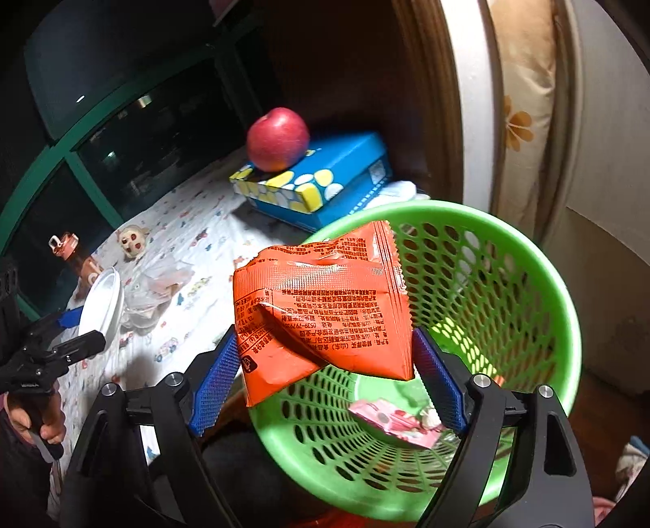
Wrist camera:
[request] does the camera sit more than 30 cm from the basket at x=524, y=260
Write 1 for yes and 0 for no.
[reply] 0
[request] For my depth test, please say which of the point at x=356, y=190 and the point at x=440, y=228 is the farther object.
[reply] the point at x=356, y=190
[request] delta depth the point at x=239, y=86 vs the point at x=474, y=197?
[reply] 20.5 cm
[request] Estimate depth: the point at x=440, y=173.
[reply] 31.1 cm
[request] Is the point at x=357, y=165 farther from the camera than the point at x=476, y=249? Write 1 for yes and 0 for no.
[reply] 1
